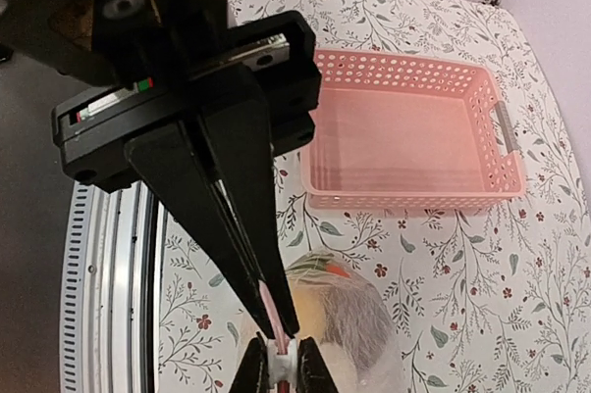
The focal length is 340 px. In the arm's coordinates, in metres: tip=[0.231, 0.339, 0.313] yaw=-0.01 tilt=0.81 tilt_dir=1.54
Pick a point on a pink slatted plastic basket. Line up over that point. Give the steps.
Pink slatted plastic basket: pixel (406, 139)
Spot straight below the gripper: (282, 349)
Error right in the image ≈ 0.193 m
Error up in the image ≈ 0.234 m
Image right, in the arm's axes = (cos(yaw), sin(yaw)) = (cos(-0.01), sin(-0.01)) = (1.000, -0.010)
Image up, in the arm's axes = (-sin(yaw), cos(yaw)) = (0.010, 1.000)
Move = error right × image right + error up × image up = 0.193 × (1.000, -0.010) + 0.234 × (0.010, 1.000) = (0.195, 0.232) m
Target = tip + move = (0.231, 0.339) + (0.195, 0.232) = (0.426, 0.571) m
Length of the move = √(0.195² + 0.232²) = 0.303 m
Lined up to begin with (within 0.02 m)? 0.303 ≥ 0.02, so no
